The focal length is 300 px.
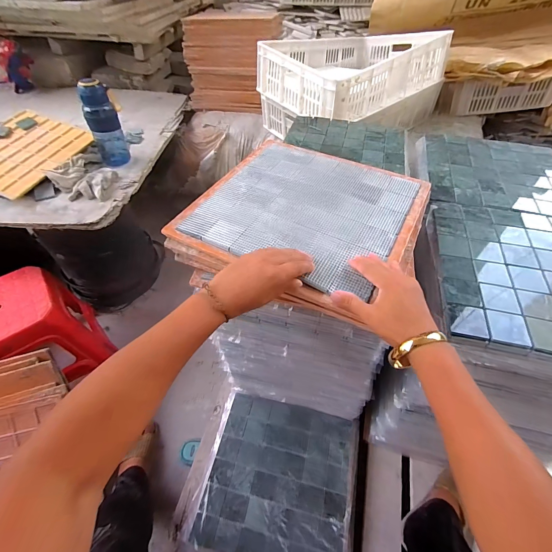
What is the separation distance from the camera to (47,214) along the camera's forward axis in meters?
0.794

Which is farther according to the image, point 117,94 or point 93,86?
point 117,94

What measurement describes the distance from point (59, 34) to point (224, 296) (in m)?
1.502

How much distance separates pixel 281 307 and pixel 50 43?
1509 mm

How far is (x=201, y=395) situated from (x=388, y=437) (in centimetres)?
58.2

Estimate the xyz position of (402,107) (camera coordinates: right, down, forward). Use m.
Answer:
(0.444, -0.590, 1.046)

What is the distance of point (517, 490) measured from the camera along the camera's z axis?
23.1 centimetres

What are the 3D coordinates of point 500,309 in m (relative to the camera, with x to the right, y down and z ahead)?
(0.321, 0.048, 0.427)

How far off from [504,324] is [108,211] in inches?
35.97

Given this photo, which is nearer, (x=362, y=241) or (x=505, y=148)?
(x=362, y=241)

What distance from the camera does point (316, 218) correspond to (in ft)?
1.595

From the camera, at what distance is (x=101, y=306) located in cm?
116.2

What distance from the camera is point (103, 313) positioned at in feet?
3.855

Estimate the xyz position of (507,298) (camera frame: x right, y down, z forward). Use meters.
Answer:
(0.343, 0.034, 0.443)

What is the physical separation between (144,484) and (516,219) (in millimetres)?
982

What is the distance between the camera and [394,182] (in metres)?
0.538

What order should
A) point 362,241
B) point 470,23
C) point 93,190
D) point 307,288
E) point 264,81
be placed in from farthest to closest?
point 470,23 → point 264,81 → point 93,190 → point 362,241 → point 307,288

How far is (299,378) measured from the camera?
0.669 m

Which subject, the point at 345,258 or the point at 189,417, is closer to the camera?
the point at 345,258

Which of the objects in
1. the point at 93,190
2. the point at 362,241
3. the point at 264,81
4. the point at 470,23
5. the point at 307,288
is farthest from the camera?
the point at 470,23

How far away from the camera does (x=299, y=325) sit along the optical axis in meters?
0.514

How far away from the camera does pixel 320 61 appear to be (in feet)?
3.886
